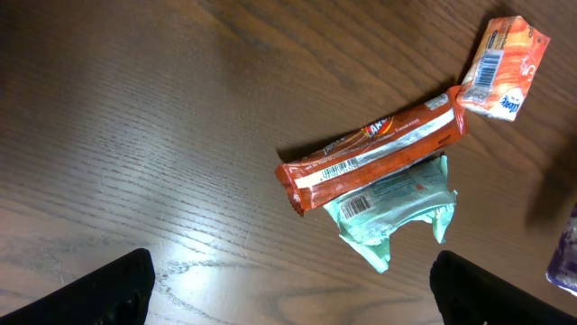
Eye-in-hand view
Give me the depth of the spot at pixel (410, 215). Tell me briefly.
The estimated depth of the spot at pixel (410, 215) from the camera is 238 millimetres.

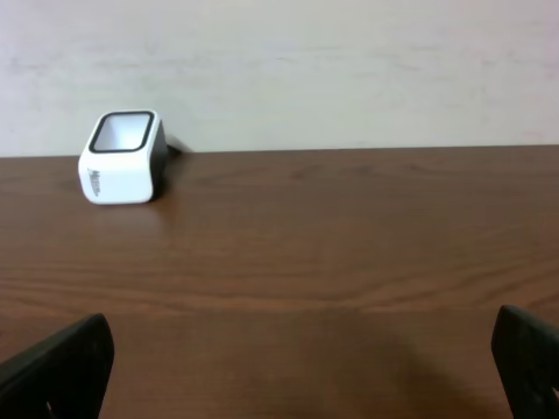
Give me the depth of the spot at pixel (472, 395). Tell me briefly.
The estimated depth of the spot at pixel (472, 395) from the camera is 246 millimetres.

